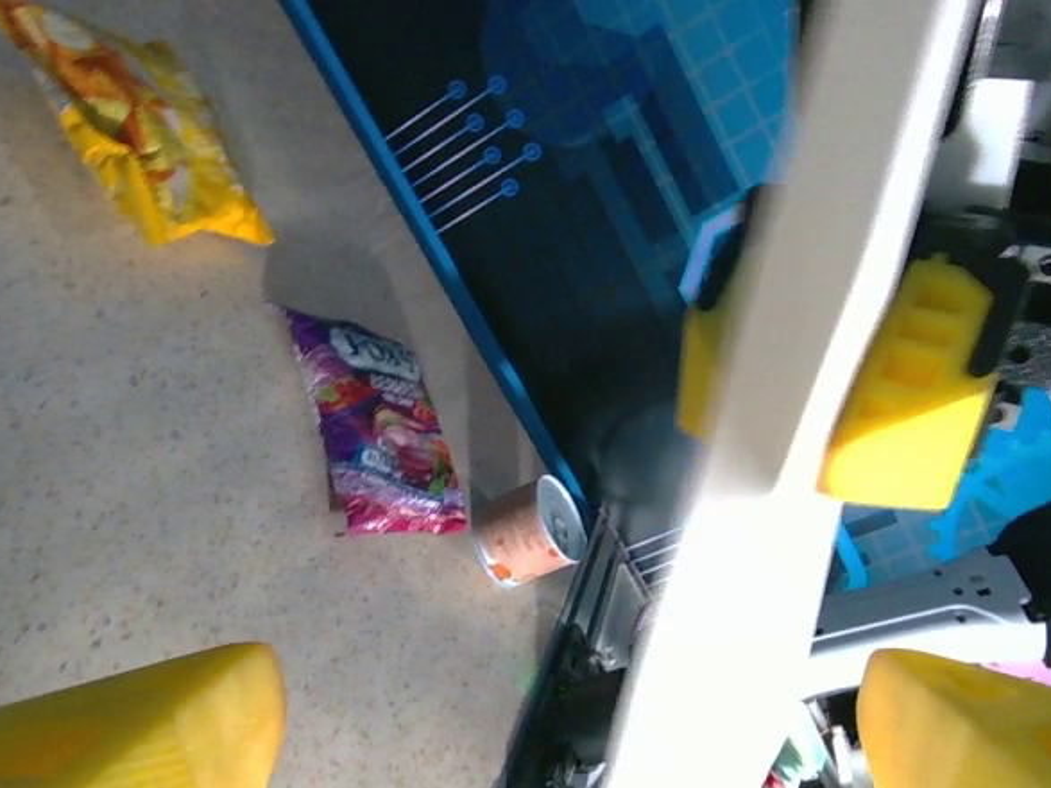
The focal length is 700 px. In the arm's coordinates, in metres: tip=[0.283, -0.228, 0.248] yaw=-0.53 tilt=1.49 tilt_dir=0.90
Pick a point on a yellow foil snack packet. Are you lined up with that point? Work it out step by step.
Yellow foil snack packet: at (135, 115)
Where the gripper would land, going straight down: left of the picture
Error right in the picture ≈ -0.121 m (as if seen from straight overhead; perspective puts the point's pixel right of the landing spot)
Error up in the picture ≈ 0.314 m
Picture right, in the arm's axes = (cos(yaw), sin(yaw)) = (cos(-0.53), sin(-0.53)) = (0.863, -0.506)
Picture up, in the arm's axes = (-sin(yaw), cos(yaw)) = (0.506, 0.863)
Move = error right * picture right + error up * picture up = -0.121 * (0.863, -0.506) + 0.314 * (0.506, 0.863) = (0.054, 0.332) m
Goal = tip + move = (0.283, -0.228) + (0.054, 0.332) = (0.337, 0.104) m
Length of the move = sqrt(0.054^2 + 0.332^2) = 0.336 m
Lined up (within 0.02 m)? 0.336 >= 0.02, so no
